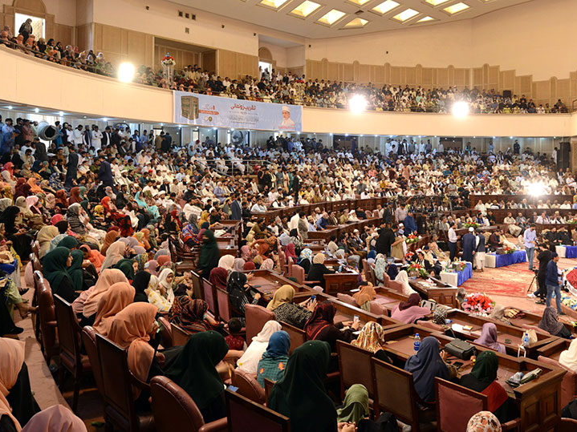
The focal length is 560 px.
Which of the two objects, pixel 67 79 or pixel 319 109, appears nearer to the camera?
pixel 67 79

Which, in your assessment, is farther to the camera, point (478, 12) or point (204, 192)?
point (478, 12)

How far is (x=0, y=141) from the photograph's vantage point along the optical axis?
534 inches

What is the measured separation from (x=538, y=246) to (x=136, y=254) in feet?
39.9

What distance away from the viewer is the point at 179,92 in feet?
66.7

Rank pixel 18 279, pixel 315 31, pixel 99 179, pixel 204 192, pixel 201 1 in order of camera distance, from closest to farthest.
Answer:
pixel 18 279 < pixel 99 179 < pixel 204 192 < pixel 201 1 < pixel 315 31

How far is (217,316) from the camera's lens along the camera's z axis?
7520mm

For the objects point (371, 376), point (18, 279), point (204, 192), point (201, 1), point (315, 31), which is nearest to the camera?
point (371, 376)

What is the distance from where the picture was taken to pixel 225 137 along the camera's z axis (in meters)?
24.8

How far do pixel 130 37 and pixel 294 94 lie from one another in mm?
7390

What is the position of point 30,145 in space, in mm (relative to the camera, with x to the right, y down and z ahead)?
(-6288, -1720, 13768)

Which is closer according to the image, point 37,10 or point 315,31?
point 37,10

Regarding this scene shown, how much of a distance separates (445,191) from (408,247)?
27.5 feet

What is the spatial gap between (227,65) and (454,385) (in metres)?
22.8

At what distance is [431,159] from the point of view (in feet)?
88.7

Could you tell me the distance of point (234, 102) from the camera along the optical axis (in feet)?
72.2

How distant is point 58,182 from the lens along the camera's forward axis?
13.4 meters

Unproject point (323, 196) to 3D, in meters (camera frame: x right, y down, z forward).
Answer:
(1.29, -0.72, 20.79)

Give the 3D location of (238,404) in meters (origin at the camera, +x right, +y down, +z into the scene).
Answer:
(-0.30, 1.14, 3.39)

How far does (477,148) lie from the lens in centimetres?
3043

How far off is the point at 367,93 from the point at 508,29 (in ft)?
29.8

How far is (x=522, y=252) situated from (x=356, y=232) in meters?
5.36

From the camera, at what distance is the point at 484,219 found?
68.0 feet
